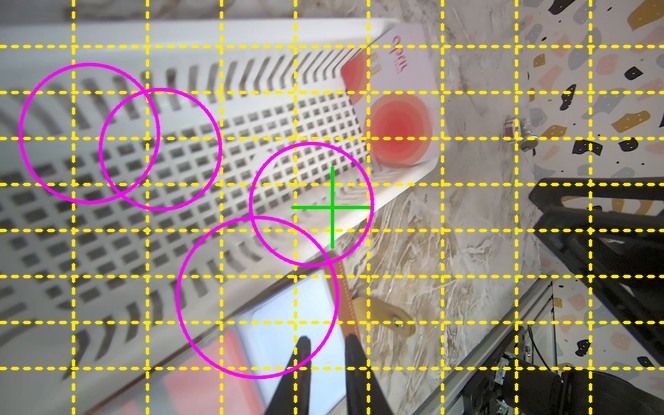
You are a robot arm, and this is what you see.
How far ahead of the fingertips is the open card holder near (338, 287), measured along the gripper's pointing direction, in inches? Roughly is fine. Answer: approximately 3 inches
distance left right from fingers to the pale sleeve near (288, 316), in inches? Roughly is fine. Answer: left: 1 inch
